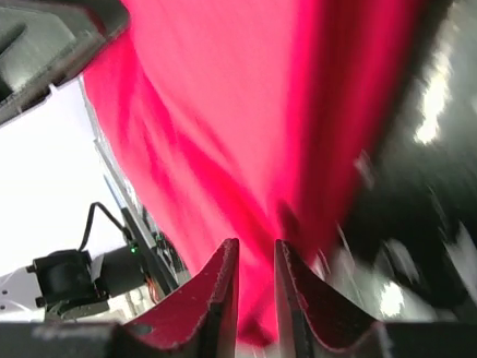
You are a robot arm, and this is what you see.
Operator: The red cloth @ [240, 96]: how far in front of the fingers, along the direction the hand points?
Robot: approx. 36mm
Operator: how much do we shift the wrist sideways to center the fingers on the red cloth
Robot: left by 5mm
